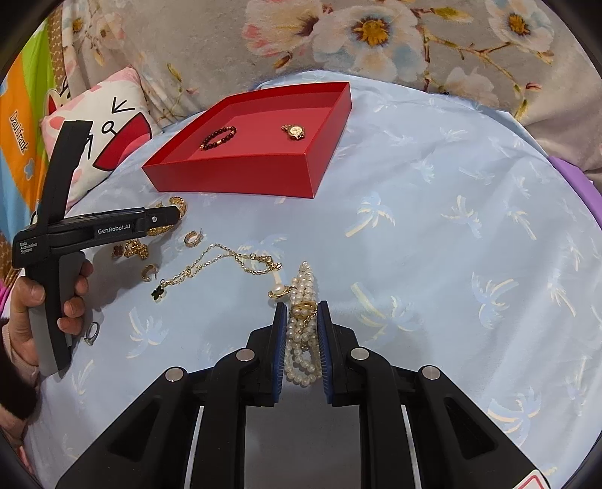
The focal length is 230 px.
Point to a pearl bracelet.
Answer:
[303, 338]

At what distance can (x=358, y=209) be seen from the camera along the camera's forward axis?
195 millimetres

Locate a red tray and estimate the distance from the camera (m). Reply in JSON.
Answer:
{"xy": [245, 176], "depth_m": 0.214}

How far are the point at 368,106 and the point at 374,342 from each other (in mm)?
356

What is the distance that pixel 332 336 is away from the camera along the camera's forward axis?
0.09 metres

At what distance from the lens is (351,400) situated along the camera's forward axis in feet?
0.21

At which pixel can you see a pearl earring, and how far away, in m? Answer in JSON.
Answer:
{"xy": [278, 290], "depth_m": 0.149}

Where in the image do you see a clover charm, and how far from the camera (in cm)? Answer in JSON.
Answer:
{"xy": [158, 292], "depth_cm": 16.4}

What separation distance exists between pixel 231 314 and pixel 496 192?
0.28 metres

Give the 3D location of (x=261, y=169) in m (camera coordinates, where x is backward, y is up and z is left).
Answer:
(-0.201, 0.076, 0.037)

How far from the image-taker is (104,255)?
0.21m

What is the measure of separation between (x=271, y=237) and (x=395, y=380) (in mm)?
145

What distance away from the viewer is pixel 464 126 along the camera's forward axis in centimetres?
25.2

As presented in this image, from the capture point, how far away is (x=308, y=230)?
0.613ft

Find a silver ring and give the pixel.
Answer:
(92, 332)

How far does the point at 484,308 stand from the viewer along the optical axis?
117 mm

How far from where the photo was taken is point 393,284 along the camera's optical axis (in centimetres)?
14.3

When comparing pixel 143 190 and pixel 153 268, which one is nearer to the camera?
pixel 153 268

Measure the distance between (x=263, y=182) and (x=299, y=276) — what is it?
0.11m

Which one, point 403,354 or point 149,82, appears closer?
point 403,354

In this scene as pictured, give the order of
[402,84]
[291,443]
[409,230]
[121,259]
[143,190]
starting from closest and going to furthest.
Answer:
[291,443] < [409,230] < [121,259] < [143,190] < [402,84]

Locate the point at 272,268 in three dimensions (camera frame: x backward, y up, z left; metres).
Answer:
(-0.166, -0.011, 0.022)
